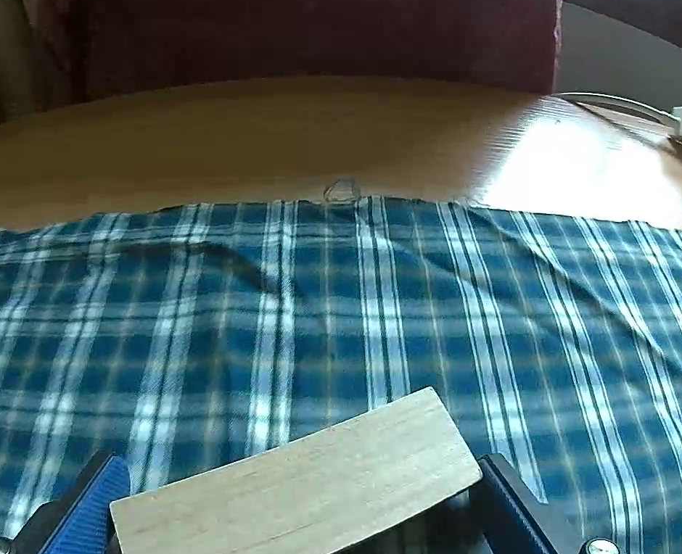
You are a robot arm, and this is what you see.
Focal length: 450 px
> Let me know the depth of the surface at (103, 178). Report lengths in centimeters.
I'd say 22.0 cm.
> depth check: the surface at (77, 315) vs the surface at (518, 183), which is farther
The surface at (518, 183) is farther.
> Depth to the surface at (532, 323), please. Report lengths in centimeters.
It's about 15.6 cm away.
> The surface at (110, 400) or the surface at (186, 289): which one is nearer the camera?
Pretty sure it's the surface at (110, 400).
